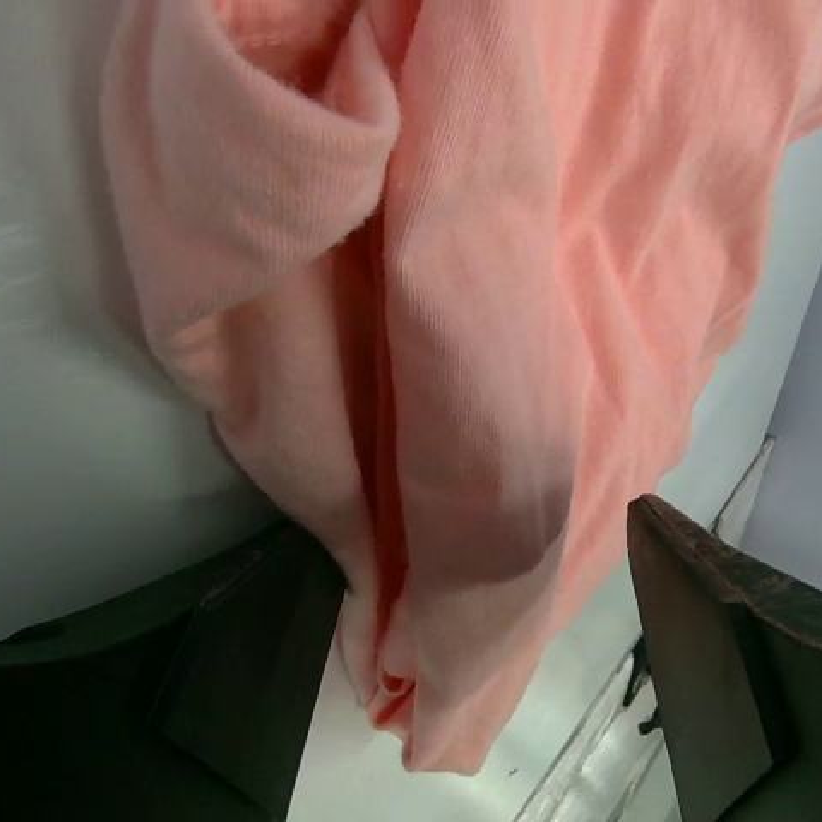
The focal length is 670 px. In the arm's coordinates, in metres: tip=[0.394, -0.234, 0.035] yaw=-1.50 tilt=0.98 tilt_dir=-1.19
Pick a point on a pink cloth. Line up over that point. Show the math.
Pink cloth: pixel (444, 240)
Where the gripper would land: (478, 493)
Error right in the image: about -0.015 m
Error up in the image: about 0.065 m
Image right, in the arm's axes = (cos(yaw), sin(yaw)) = (cos(-1.50), sin(-1.50)) = (0.071, -0.997)
Image up, in the arm's axes = (-sin(yaw), cos(yaw)) = (0.997, 0.071)
Move = error right * image right + error up * image up = -0.015 * (0.071, -0.997) + 0.065 * (0.997, 0.071) = (0.064, 0.020) m
Target = tip + move = (0.394, -0.234) + (0.064, 0.020) = (0.458, -0.214) m
Distance to move = sqrt(0.064^2 + 0.020^2) = 0.067 m
Already lined up (within 0.02 m)? 0.067 >= 0.02, so no
